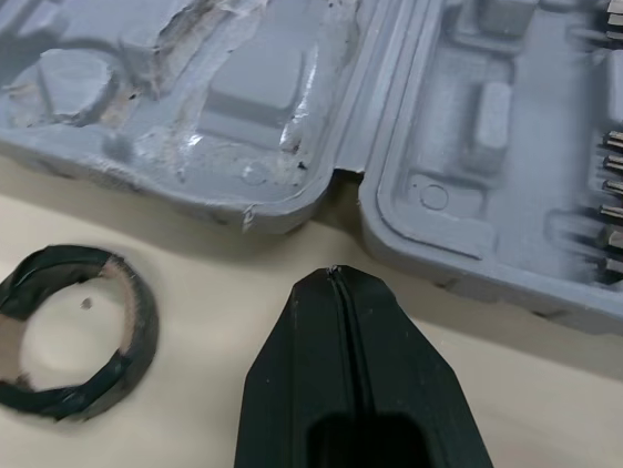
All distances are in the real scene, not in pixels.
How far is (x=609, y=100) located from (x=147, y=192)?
0.125 metres

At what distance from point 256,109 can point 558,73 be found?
89 millimetres

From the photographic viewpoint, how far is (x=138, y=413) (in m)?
0.101

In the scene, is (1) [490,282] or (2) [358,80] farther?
(2) [358,80]

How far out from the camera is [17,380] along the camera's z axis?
0.339ft

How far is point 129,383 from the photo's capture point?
0.333ft

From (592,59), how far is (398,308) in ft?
0.359

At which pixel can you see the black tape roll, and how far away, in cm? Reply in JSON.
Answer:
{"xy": [58, 332], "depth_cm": 11.0}

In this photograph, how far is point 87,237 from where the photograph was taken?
12.0 cm

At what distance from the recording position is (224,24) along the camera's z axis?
0.142 meters

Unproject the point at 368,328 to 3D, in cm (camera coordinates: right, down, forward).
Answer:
(0.9, 1.5, 6.8)

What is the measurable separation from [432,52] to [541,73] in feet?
0.111

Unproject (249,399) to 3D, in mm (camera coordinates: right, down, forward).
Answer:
(-9, 23, 61)

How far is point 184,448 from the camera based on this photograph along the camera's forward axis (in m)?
0.097

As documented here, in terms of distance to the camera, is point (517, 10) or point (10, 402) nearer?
point (10, 402)

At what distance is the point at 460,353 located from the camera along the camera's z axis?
0.100 meters

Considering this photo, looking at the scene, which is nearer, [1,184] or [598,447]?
[598,447]

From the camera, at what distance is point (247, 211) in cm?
9.8
